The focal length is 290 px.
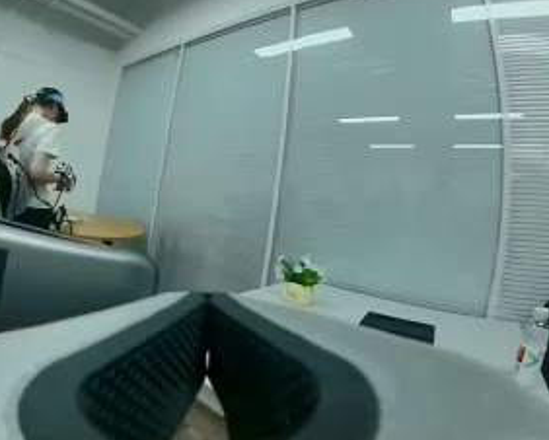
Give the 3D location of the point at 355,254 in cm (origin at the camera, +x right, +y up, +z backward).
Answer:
(39.6, -17.2, -149.5)

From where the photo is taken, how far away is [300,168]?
5.412ft

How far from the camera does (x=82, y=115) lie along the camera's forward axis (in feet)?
8.519

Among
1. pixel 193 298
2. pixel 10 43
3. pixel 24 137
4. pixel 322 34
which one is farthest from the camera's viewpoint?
pixel 10 43

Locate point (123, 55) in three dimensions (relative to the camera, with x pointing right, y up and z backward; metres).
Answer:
(-1.745, 1.902, -2.778)

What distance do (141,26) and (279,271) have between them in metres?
3.179

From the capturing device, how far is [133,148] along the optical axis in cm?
253.2

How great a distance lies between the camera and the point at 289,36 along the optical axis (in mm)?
1673

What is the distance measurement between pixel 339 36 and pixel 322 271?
1.304m

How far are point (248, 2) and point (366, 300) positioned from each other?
212.3 cm

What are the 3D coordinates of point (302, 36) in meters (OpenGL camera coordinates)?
(0.221, 1.132, -1.630)

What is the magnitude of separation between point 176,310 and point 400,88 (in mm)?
1574

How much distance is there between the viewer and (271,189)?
1.738 meters

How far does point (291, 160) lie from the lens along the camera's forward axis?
5.524 ft

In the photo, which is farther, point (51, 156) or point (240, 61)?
point (240, 61)

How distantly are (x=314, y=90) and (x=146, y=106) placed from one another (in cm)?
172.0

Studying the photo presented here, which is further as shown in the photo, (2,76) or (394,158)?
(2,76)

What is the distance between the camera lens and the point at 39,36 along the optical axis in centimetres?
205.2

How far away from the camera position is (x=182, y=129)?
217.3cm

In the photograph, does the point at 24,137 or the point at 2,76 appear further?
the point at 2,76

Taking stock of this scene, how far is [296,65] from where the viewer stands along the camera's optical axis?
1.661 meters

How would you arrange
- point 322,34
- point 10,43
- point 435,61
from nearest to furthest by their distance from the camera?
point 435,61
point 322,34
point 10,43

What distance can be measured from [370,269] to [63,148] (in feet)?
9.785
